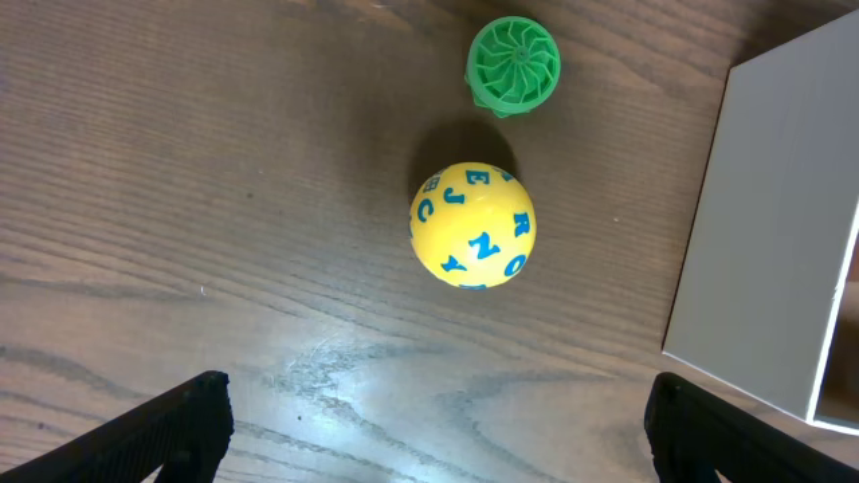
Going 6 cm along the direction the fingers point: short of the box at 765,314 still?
Yes.
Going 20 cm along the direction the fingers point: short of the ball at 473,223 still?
No.
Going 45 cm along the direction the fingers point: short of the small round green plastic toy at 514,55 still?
No.
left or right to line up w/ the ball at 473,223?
Right.
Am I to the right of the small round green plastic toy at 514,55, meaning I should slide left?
No.
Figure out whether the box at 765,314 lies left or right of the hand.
Right.
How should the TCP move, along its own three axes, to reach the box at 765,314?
Right 15.8 cm, down 4.9 cm, forward 9.8 cm.
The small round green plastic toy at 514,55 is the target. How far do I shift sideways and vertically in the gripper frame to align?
Right 4.4 cm, up 5.9 cm.
